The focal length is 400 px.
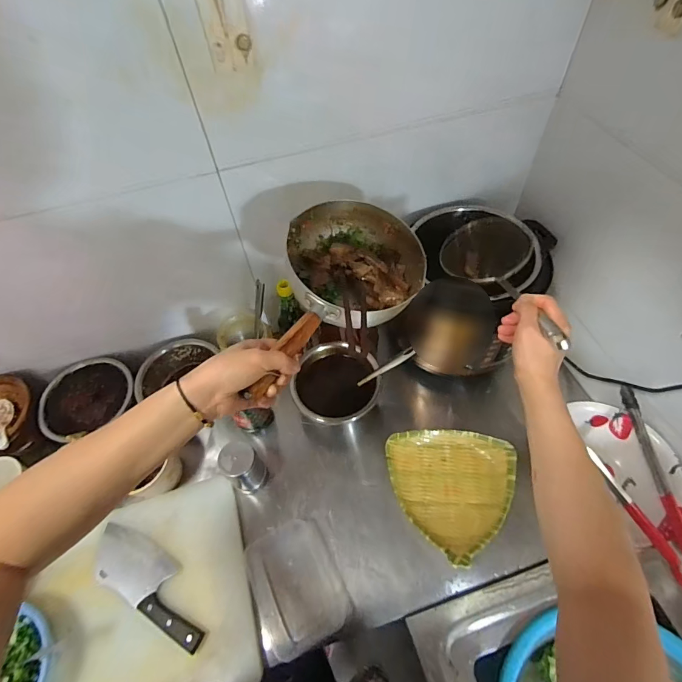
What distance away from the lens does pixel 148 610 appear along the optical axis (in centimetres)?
57.7

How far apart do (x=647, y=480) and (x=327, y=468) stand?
53.7cm

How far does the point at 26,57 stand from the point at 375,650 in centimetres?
140.8

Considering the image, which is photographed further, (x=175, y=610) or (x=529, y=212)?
(x=529, y=212)

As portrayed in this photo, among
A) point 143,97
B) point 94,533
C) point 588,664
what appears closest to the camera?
point 588,664

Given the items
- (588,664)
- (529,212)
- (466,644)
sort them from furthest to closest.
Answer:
(529,212) → (466,644) → (588,664)

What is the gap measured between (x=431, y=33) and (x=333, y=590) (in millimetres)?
820

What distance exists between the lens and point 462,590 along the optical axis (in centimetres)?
60.6

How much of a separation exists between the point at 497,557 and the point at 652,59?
28.54 inches

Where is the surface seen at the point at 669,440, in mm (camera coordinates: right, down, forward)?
(529, 161, 637)

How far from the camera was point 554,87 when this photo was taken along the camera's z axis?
25.75 inches

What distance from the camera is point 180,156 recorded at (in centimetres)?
55.6

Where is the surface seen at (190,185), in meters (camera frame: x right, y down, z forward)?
(-0.227, -0.235, 0.596)

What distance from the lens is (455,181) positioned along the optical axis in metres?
0.75

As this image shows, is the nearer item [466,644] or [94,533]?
[466,644]

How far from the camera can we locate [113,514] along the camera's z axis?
2.178 feet

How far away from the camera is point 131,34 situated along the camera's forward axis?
1.445 feet

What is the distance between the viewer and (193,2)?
43.5 centimetres

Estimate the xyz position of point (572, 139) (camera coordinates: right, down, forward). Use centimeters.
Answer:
(39.4, -34.3, 67.2)

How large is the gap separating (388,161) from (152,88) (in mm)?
354

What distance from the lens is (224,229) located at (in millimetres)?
670

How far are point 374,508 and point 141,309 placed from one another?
644mm
